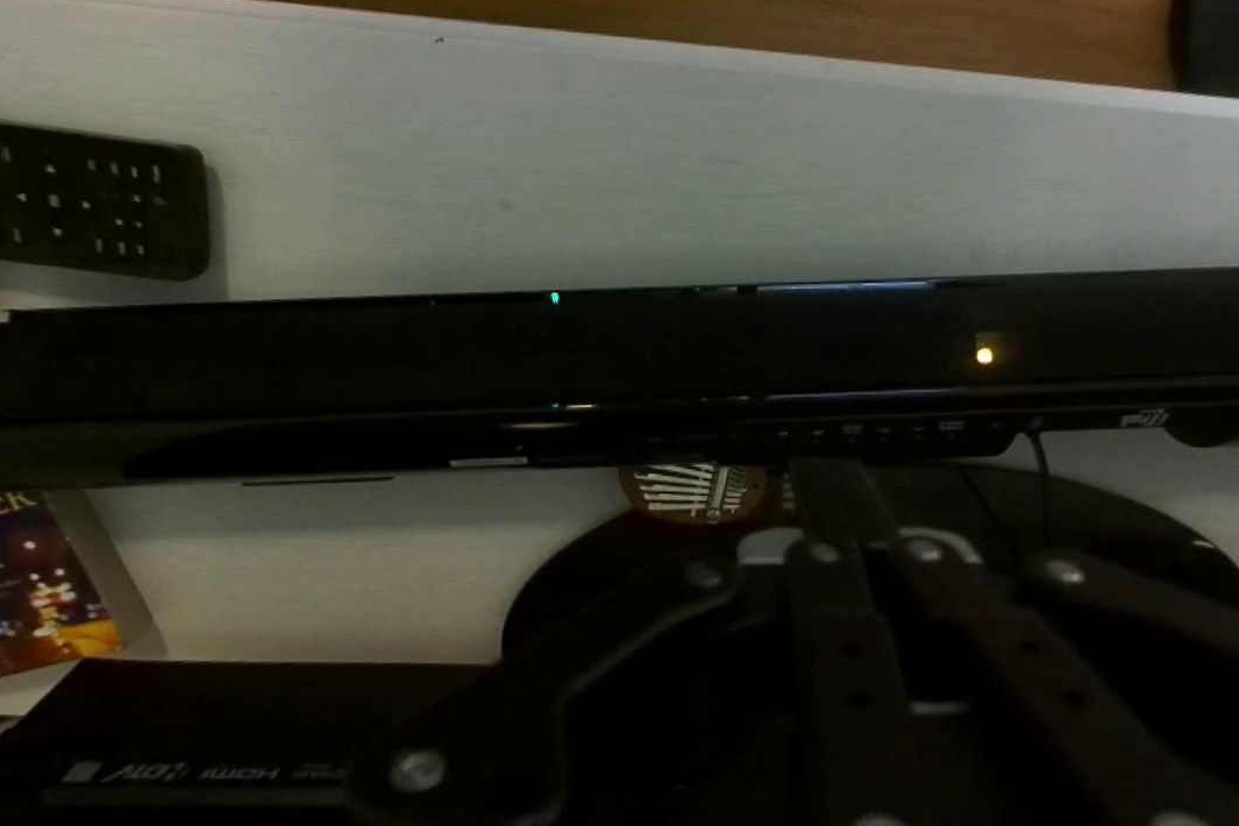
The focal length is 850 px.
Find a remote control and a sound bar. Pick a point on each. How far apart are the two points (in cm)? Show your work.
Remote control: at (66, 198), depth: about 34.6 cm
Sound bar: at (335, 361), depth: about 33.1 cm
Gap across the image: about 13.3 cm
Depth gap = 34.6 - 33.1 = 1.5 cm
Straight-line distance = sqrt(gap across the image^2 + depth gap^2) = sqrt(13.3^2 + 1.5^2) = 13.4 cm
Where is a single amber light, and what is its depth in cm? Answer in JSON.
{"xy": [985, 357], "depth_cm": 33.0}
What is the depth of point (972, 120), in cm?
37.1
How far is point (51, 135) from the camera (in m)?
0.34
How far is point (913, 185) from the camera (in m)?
0.38
